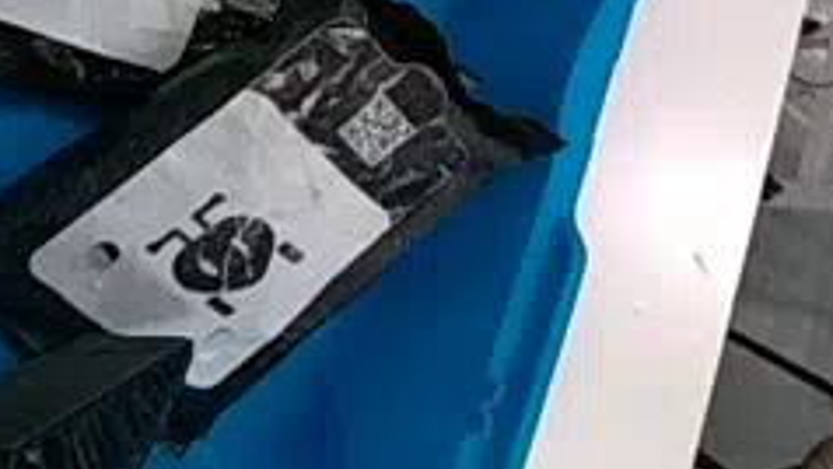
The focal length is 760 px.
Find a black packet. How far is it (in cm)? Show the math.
Position in the image: (218, 218)
Opposite edges: (151, 104), (325, 319)
Size in the image = √((325 - 151)² + (319 - 104)²) = 277 px
True size ≈ 6.5 cm
Depth = focal length · true size / size in the image = 760 · 6.5 / 277 = 17.8 cm
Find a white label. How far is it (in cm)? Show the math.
Position in the image: (197, 260)
Opposite edges: (140, 172), (286, 323)
Size in the image = √((286 - 140)² + (323 - 172)²) = 210 px
True size ≈ 5.0 cm
Depth = focal length · true size / size in the image = 760 · 5.0 / 210 = 18.1 cm
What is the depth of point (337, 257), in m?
0.183
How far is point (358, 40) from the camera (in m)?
0.168
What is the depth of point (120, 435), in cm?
13.7
